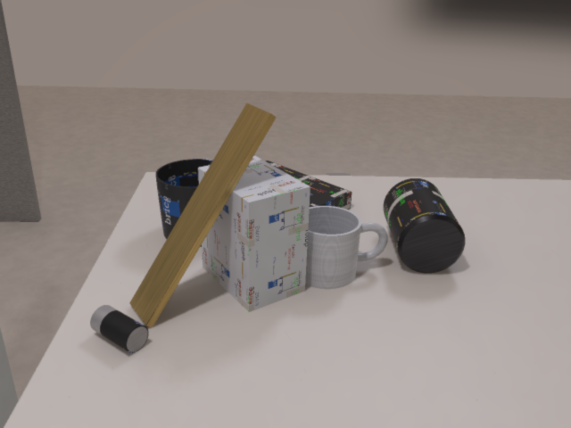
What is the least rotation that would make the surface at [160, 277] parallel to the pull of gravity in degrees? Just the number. 37
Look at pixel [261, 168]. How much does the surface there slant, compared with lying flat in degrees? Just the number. 0
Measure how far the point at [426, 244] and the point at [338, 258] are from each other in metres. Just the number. 0.103
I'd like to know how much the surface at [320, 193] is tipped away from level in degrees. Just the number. 0
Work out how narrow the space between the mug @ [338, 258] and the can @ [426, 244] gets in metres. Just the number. 0.010
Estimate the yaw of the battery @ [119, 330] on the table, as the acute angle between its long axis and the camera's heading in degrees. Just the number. 54
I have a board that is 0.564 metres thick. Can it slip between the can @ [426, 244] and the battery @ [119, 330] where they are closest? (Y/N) N
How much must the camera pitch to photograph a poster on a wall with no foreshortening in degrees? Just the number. 26
